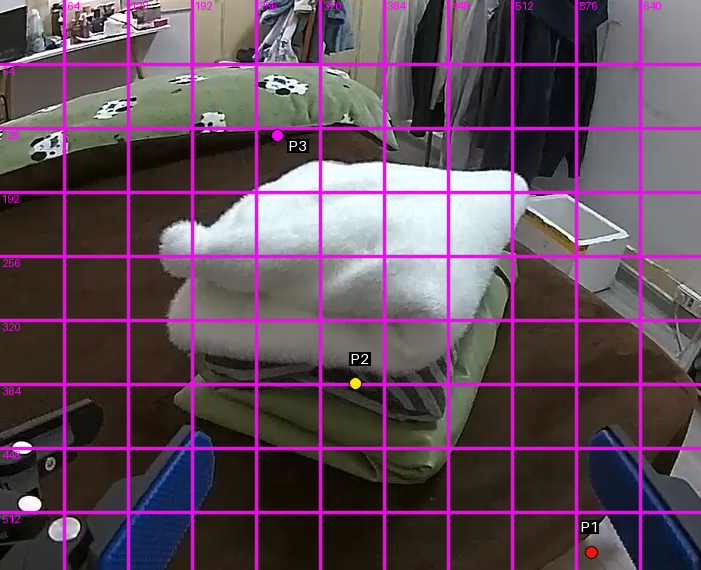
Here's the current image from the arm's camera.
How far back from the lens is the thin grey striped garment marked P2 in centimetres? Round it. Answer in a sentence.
The camera is 37 centimeters from the thin grey striped garment marked P2.
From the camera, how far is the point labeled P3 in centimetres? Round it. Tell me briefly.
Approximately 108 centimeters.
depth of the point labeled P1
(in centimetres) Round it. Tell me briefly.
64 centimeters, roughly.
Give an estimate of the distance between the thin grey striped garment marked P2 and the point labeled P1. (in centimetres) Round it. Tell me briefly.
About 62 centimeters apart.
